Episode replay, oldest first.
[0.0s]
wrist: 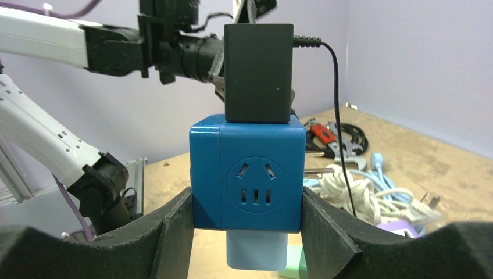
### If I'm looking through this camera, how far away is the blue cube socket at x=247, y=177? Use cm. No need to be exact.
12

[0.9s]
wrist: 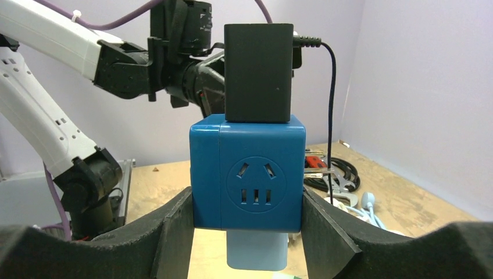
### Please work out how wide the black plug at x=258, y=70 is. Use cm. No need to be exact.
3

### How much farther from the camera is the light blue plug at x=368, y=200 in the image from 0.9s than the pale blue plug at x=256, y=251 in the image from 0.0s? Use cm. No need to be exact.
40

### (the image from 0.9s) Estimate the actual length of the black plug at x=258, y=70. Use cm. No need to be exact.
5

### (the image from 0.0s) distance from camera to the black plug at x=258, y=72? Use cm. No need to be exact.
12

